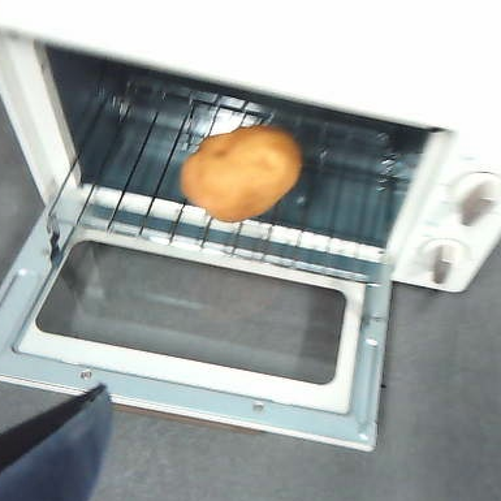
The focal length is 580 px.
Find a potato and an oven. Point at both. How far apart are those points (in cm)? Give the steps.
Potato: pixel (241, 172), depth ≈ 40.5 cm
Oven: pixel (286, 42), depth ≈ 36.7 cm
Offset across the image ≈ 8.1 cm
Depth offset = 40.5 - 36.7 = 3.8 cm
Total distance = sqrt(offset across the image^2 + depth offset^2) = sqrt(8.1^2 + 3.8^2) = 8.9 cm
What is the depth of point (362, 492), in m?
0.432
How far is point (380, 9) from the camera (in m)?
0.401
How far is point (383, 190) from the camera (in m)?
0.528
